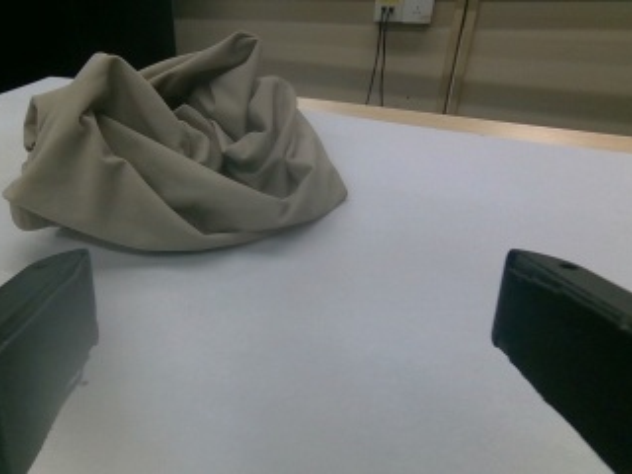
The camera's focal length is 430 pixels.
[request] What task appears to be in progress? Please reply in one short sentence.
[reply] A gripper appears to be set to handle the crumpled fabric, possibly to pick it up or fold it.
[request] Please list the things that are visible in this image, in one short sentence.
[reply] The image shows a crumpled piece of fabric on a white table, two dark gripper fingers, and a wall with a socket and cables behind.
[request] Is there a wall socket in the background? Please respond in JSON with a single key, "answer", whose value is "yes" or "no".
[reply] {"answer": "yes"}
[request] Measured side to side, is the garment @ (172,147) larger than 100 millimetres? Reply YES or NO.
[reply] YES
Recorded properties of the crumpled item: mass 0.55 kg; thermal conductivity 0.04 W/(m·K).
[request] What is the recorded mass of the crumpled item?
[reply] 0.55 kg
